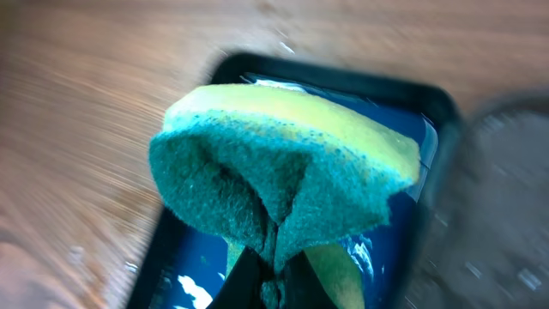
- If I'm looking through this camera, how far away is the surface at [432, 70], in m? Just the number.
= 0.214
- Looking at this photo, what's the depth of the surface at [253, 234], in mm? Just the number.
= 79
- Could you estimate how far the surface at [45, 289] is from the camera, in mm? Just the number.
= 322
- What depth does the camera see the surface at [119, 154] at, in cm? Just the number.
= 31.6
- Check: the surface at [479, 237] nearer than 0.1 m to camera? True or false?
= False.
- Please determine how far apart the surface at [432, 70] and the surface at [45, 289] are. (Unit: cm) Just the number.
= 46.2
